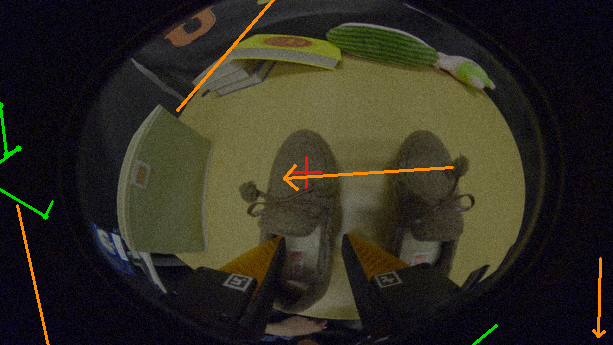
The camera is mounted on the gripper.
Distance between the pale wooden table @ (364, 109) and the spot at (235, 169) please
Approximately 261 mm.

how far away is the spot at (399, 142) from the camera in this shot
Approximately 201 mm.

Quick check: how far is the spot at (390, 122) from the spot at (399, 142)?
Approximately 44 mm.

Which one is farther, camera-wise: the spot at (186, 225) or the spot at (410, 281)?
The spot at (186, 225).

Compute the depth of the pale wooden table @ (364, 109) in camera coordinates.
Approximately 241 mm.

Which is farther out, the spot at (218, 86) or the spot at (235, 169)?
The spot at (218, 86).

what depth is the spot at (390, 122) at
Approximately 217 mm.

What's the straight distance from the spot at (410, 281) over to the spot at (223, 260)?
Approximately 294 mm.

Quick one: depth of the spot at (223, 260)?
Approximately 220 mm.

